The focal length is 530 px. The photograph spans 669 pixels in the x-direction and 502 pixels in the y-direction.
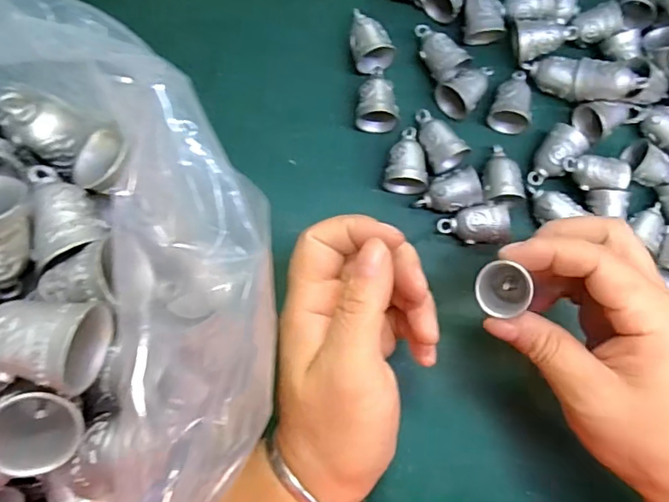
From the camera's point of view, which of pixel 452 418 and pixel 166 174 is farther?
pixel 452 418

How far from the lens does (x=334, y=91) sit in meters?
0.315

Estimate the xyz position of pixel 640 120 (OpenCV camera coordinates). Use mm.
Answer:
(188, -80, 309)

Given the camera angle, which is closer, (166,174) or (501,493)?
(166,174)

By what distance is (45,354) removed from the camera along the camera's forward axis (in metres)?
0.140

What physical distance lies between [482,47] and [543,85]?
4.5 centimetres

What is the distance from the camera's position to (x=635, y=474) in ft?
0.712

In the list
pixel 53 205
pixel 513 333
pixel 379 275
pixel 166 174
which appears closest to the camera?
pixel 166 174

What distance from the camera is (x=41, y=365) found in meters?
0.140

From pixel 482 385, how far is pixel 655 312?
4.64 inches

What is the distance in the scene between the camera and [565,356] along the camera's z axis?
8.81 inches

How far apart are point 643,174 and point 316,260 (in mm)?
212

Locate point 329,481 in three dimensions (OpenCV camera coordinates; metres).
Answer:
(-0.001, 0.090, 0.211)

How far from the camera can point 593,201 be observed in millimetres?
299

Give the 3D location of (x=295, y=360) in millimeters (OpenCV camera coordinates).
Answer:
(-15, 43, 212)

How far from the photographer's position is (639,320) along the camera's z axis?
0.204m

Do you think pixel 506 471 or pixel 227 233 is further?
pixel 506 471

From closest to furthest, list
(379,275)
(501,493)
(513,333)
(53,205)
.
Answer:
(53,205) < (379,275) < (513,333) < (501,493)

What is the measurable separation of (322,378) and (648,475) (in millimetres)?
142

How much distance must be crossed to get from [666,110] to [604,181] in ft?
0.220

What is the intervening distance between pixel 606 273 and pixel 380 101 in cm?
15.5

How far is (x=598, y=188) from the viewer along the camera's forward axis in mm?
295

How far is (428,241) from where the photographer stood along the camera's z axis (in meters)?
0.309
